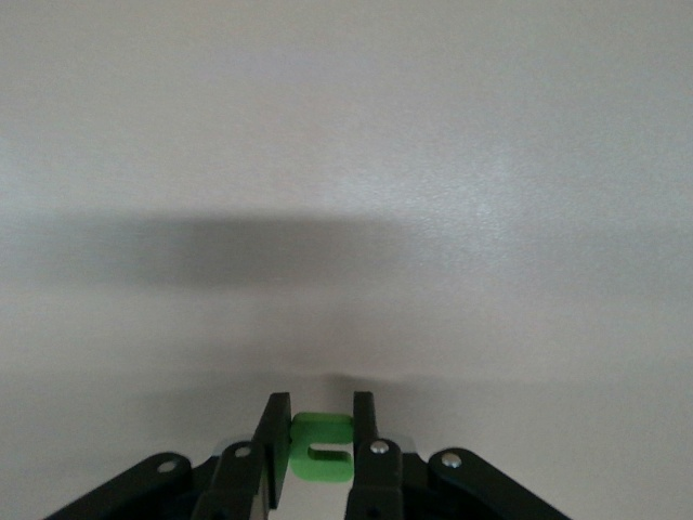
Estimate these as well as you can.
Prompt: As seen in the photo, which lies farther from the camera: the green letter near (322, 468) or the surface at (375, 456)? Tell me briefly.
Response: The green letter near (322, 468) is more distant.

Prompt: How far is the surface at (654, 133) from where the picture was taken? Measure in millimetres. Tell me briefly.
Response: Estimated at 166 mm.

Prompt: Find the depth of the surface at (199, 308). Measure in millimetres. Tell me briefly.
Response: The depth is 171 mm.

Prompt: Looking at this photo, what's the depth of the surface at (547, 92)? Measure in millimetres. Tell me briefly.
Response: Its depth is about 164 mm.

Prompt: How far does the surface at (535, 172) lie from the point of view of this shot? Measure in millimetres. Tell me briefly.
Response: 167 mm from the camera.

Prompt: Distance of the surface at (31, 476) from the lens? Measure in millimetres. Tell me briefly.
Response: Its depth is about 176 mm.

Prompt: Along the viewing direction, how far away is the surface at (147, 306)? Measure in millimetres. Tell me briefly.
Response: That's 171 mm.

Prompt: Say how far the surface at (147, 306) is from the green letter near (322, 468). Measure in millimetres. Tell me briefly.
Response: I get 94 mm.

